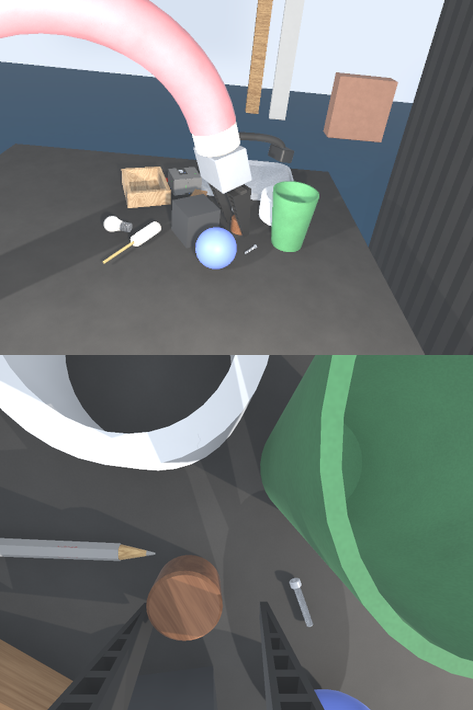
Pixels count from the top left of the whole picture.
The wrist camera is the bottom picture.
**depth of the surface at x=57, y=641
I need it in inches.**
About 5.9 inches.

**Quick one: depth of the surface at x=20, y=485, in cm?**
Approximately 13.3 centimeters.

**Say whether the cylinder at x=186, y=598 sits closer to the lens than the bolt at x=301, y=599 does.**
yes

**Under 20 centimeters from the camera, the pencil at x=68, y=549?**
yes

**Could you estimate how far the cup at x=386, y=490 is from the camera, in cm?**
Looks like 12.4 centimeters.

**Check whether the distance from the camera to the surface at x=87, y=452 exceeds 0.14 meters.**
no

